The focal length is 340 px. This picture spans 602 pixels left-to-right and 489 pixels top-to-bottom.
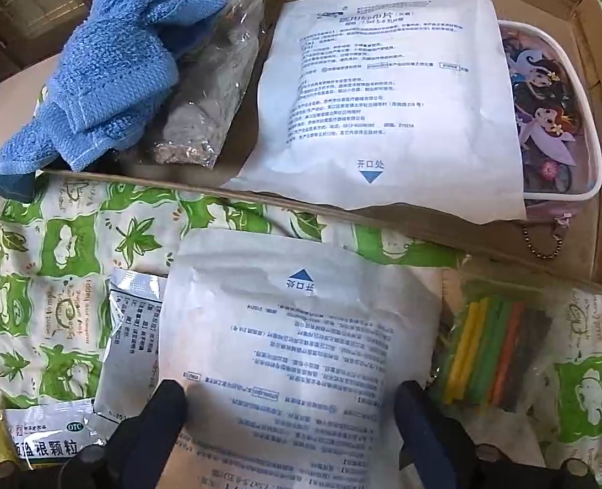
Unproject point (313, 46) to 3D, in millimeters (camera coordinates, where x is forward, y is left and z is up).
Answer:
(145, -6, 96)

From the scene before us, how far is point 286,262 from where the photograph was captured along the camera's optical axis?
139mm

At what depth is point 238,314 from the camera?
0.123 m

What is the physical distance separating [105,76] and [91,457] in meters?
0.136

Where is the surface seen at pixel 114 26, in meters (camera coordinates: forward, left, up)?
(0.106, 0.076, 0.096)

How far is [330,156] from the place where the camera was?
13.1 cm

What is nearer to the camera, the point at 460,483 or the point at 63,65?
the point at 460,483

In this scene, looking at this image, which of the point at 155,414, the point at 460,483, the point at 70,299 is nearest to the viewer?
the point at 460,483

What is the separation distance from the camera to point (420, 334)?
0.415 ft

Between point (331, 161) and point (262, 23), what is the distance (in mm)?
96

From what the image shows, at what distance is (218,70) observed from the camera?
0.475 feet

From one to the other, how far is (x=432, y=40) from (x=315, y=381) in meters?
0.145

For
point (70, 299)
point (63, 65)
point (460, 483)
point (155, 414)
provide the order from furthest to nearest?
point (70, 299) > point (63, 65) > point (155, 414) > point (460, 483)

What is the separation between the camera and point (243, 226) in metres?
0.154

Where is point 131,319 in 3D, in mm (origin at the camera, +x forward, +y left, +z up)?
(145, 80, -34)

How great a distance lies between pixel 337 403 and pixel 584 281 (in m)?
0.133

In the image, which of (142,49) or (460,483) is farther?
(142,49)

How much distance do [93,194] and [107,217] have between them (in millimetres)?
20

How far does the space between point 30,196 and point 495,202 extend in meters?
0.253

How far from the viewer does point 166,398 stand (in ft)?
0.314

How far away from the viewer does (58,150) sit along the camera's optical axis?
118 millimetres

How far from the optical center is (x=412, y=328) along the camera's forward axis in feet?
0.416

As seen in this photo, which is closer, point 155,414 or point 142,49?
point 155,414
